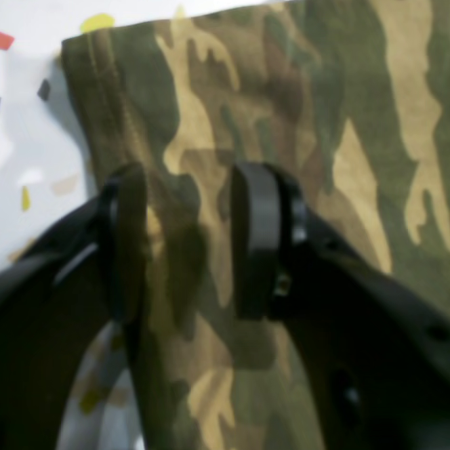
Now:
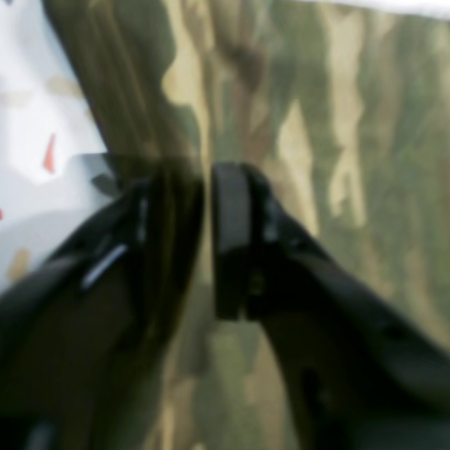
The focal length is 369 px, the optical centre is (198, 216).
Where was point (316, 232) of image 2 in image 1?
[389, 264]
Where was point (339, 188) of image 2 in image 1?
[417, 211]
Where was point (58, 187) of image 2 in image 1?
hidden
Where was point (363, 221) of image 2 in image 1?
out of view
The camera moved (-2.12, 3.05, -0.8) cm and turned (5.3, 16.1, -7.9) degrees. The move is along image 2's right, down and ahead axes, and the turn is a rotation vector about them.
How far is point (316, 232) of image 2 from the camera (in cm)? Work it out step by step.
Same point in image 1: (389, 264)
Lens distortion: small
With the camera's turn undone = (389, 264) rotated by (-5.3, -16.1, 7.9) degrees = (264, 310)
Shift in y = 310 - 232 = 78 px
Pixels from centre = 310 - 216 = 94 px
Depth = (focal length * move down - pixels from centre * move ahead) / shift = (369 * 3.05 - 94 * (-0.8)) / 78 = (1125.45 - (-75.2)) / 78 = 1200.65 / 78 = 15.4 cm
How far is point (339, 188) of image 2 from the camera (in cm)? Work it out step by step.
Same point in image 1: (417, 211)
Lens distortion: small
With the camera's turn undone = (417, 211) rotated by (-5.3, -16.1, 7.9) degrees = (292, 264)
Shift in y = 264 - 188 = 76 px
Pixels from centre = 264 - 216 = 48 px
Depth = (focal length * move down - pixels from centre * move ahead) / shift = (369 * 3.05 - 48 * (-0.8)) / 76 = (1125.45 - (-38.4)) / 76 = 1163.85 / 76 = 15.3 cm
